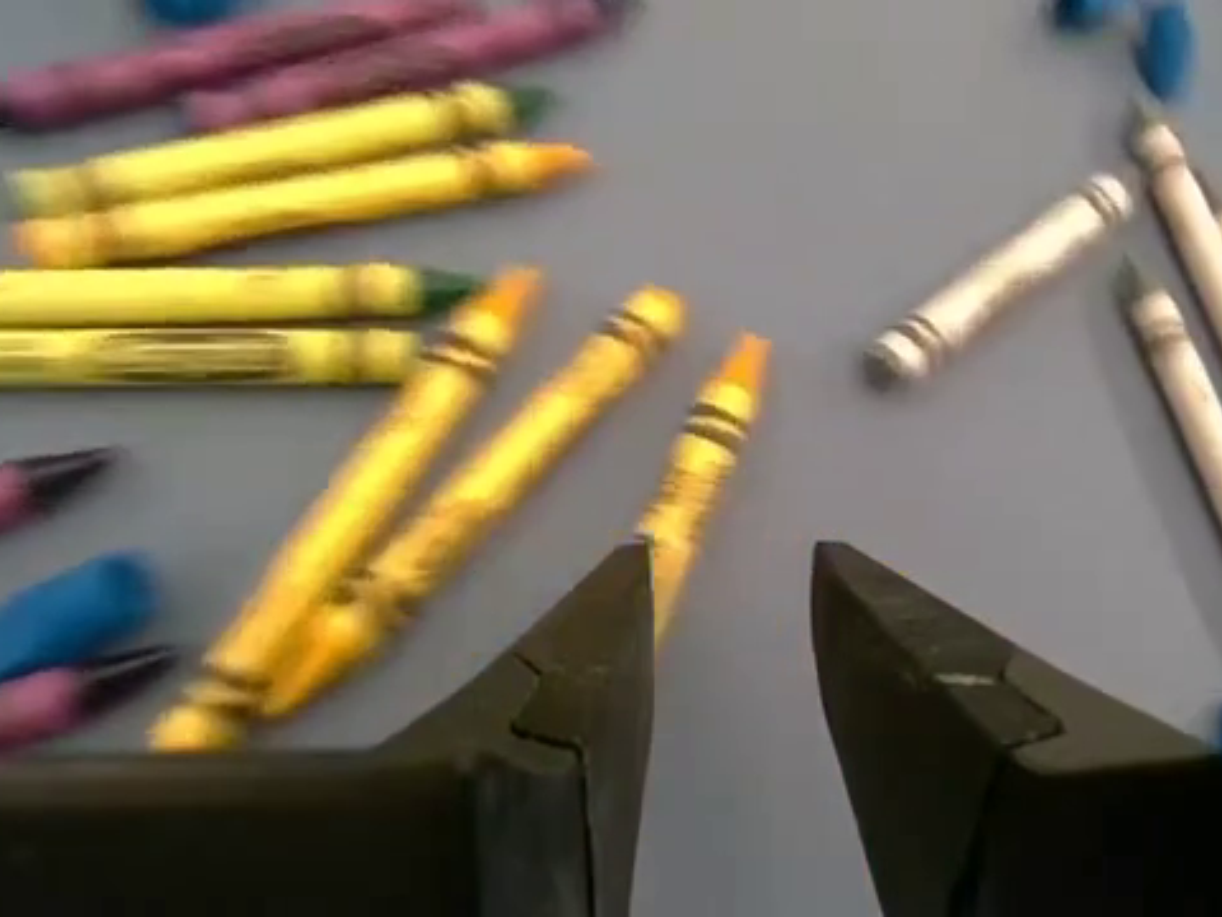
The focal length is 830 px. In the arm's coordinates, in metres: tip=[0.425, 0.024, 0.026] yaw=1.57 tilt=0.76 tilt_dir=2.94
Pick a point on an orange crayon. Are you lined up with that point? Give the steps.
Orange crayon: pixel (703, 459)
Where the gripper would land, going straight down: (689, 632)
Gap right in the picture ≈ 0.001 m
Gap up in the picture ≈ 0.028 m
Picture right, in the arm's axes = (cos(yaw), sin(yaw)) = (cos(1.57), sin(1.57)) = (0.001, 1.000)
Picture up, in the arm's axes = (-sin(yaw), cos(yaw)) = (-1.000, 0.001)
Move = gap right × picture right + gap up × picture up = 0.001 × (0.001, 1.000) + 0.028 × (-1.000, 0.001) = (-0.028, 0.001) m
Goal = tip + move = (0.425, 0.024) + (-0.028, 0.001) = (0.397, 0.025) m
Distance to move = √((-0.028)² + 0.001²) = 0.028 m
Lined up (within 0.02 m)? 0.028 ≥ 0.02, so no
